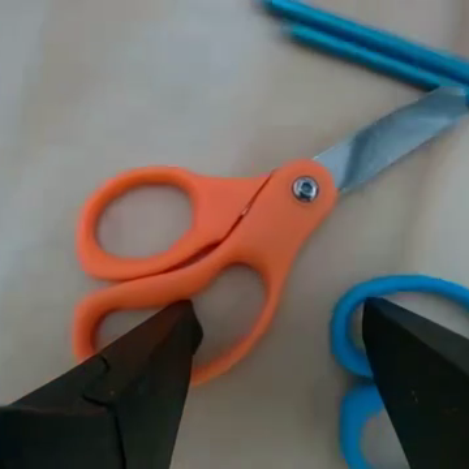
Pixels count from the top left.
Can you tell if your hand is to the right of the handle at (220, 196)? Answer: yes
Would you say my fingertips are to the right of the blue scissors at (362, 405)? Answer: no
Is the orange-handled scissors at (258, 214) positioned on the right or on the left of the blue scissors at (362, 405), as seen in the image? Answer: left
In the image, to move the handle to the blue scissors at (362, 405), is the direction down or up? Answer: down
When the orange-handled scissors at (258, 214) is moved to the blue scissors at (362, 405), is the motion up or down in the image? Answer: down
